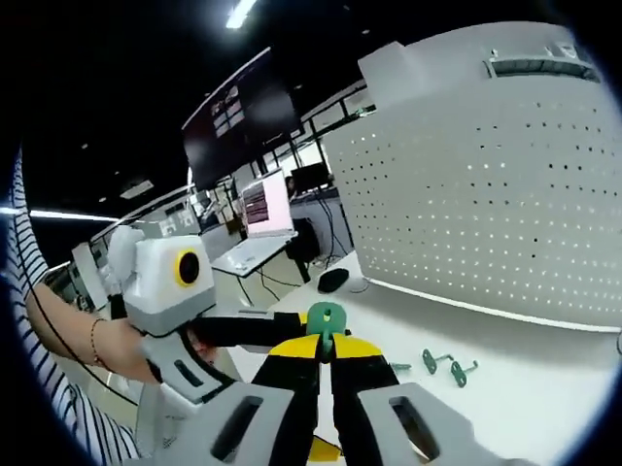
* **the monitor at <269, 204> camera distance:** 0.77m
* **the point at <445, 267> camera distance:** 0.32m
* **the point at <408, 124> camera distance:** 0.26m
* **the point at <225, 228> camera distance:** 4.38m
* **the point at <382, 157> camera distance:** 0.33m
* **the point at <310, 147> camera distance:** 4.64m
